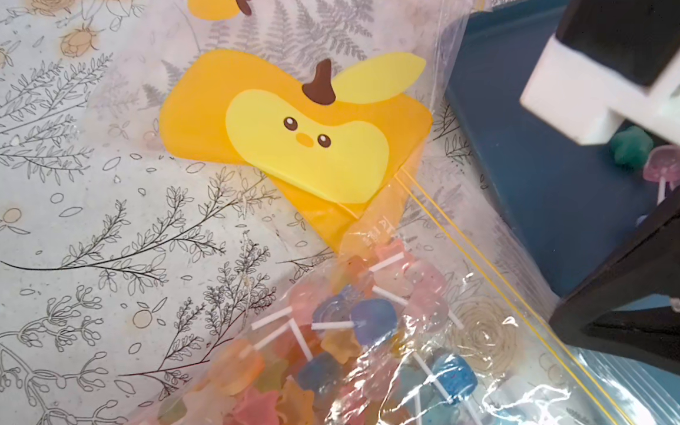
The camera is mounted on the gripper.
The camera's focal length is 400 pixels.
Ranking pixel [603, 282] and pixel [675, 412] by depth, the farther comes out as pixel [675, 412].
Relative to the camera, pixel [273, 308] sits at a depth of 19.5 cm.
In camera coordinates, pixel [364, 355] has a depth of 17.5 cm.
Between pixel [202, 342] and pixel [364, 355], the distance is 8.3 cm.
Pixel [202, 342] has a depth from the camera of 20.3 cm.
The distance separating pixel [436, 245] and pixel [675, 412] is roughly 14.5 cm.
